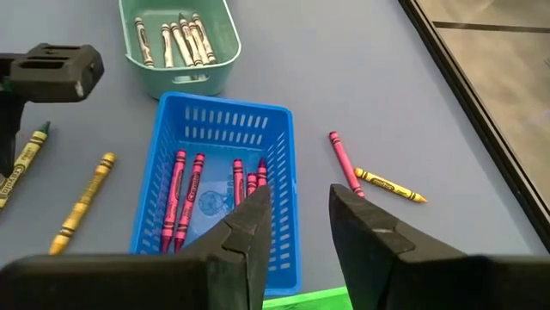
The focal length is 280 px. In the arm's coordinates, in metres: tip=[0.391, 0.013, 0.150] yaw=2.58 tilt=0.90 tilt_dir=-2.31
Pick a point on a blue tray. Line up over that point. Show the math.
Blue tray: at (172, 120)
Going straight down, the gripper lands at: (246, 262)
Error right in the picture ≈ -0.077 m
Error up in the picture ≈ 0.107 m
Picture right, in the arm's axes = (cos(yaw), sin(yaw)) = (cos(2.58), sin(2.58)) = (-0.846, 0.533)
Picture up, in the arm's axes = (-sin(yaw), cos(yaw)) = (-0.533, -0.846)
Move = error right · picture right + error up · picture up = -0.077 · (-0.846, 0.533) + 0.107 · (-0.533, -0.846) = (0.008, -0.132) m
New position = tip + move = (0.391, 0.013) + (0.008, -0.132) = (0.399, -0.119) m
Distance to move = √(0.008² + (-0.132)²) = 0.132 m
Lined up already (within 0.02 m)? 0.132 ≥ 0.02, so no
